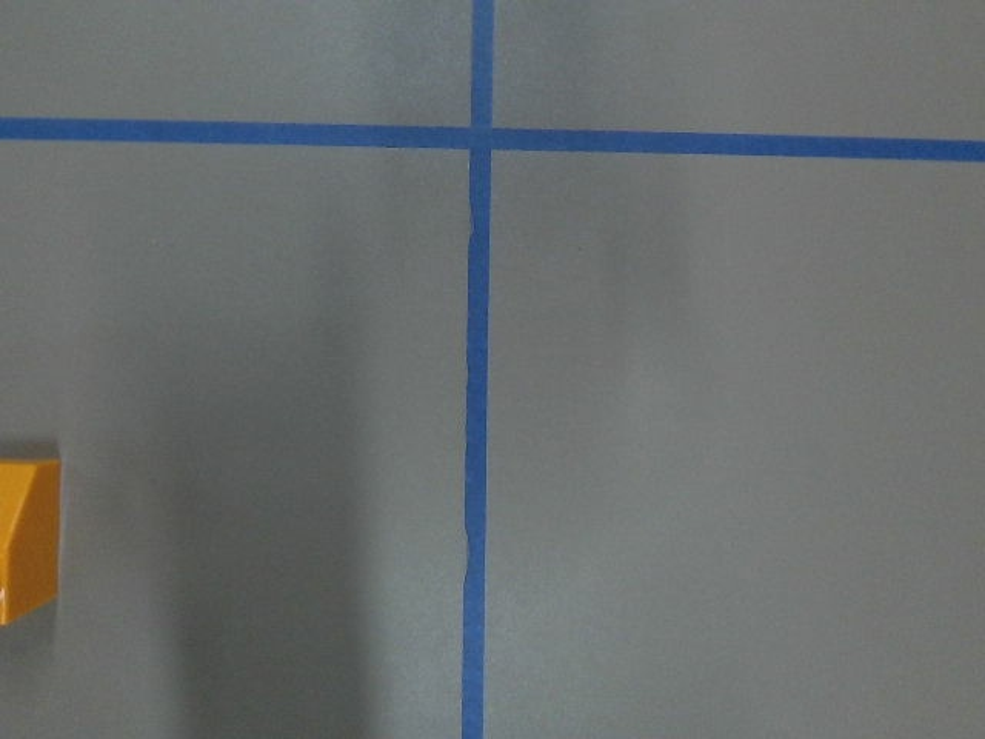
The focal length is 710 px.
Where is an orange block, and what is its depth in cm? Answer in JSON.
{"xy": [23, 541], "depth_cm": 30.2}
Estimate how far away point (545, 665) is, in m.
0.333
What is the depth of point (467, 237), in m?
0.329
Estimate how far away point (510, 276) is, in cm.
33.0
